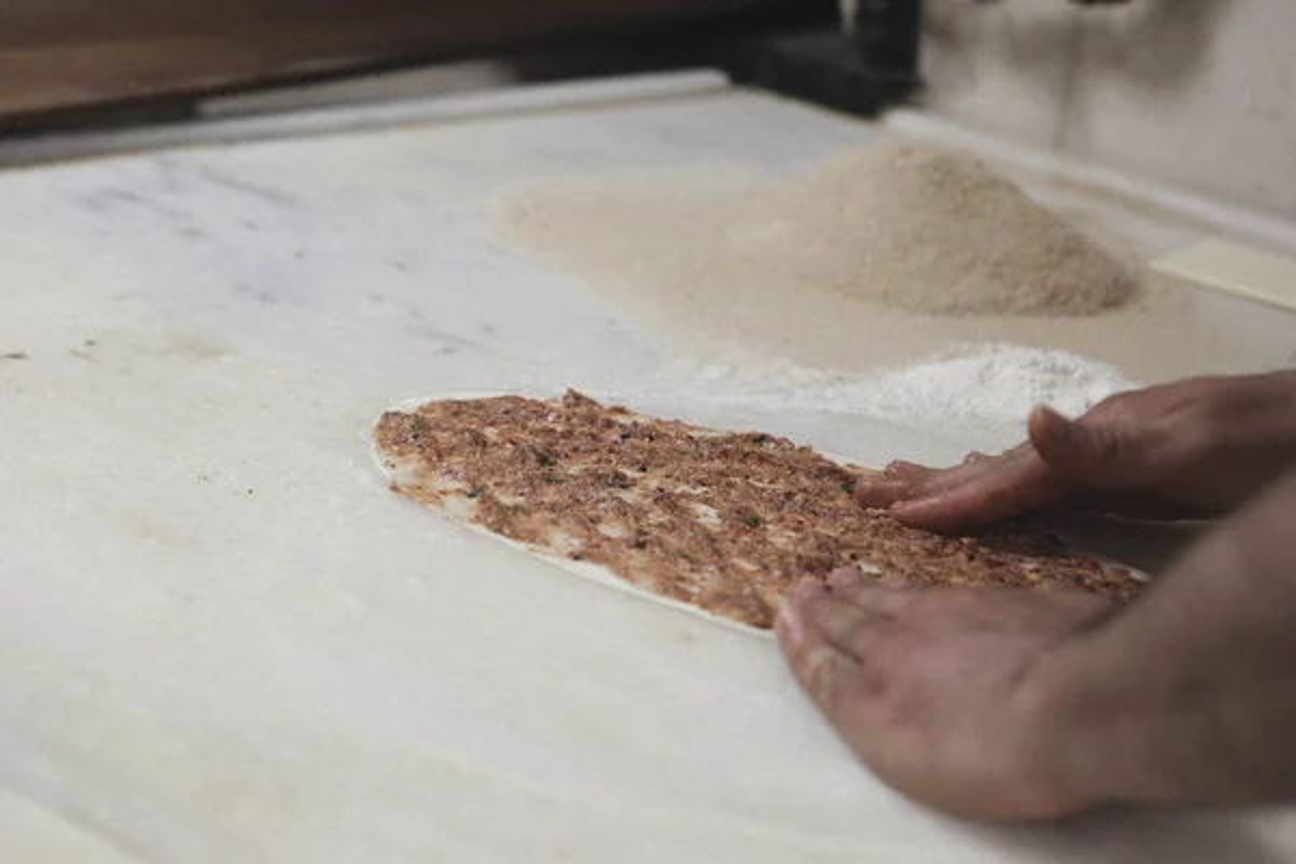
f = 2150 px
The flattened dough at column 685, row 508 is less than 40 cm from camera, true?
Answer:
nope
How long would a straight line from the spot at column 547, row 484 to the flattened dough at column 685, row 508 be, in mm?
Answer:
About 64 mm.
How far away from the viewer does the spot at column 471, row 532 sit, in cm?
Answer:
Close to 93.4 cm.
